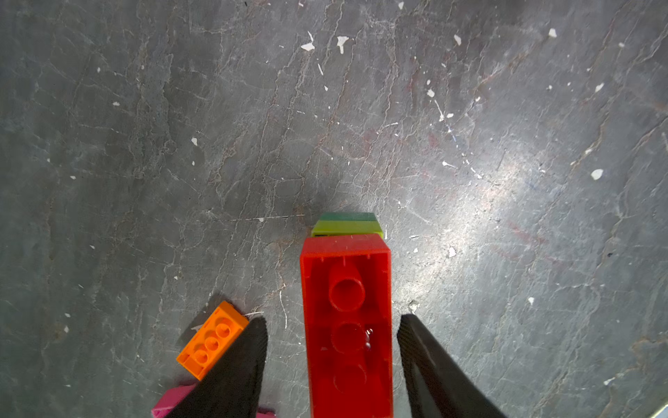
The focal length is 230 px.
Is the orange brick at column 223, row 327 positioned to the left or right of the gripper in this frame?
left
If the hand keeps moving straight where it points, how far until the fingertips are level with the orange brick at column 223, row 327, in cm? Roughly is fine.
7
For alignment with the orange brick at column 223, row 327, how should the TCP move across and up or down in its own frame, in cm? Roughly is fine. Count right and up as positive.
[-9, -9]
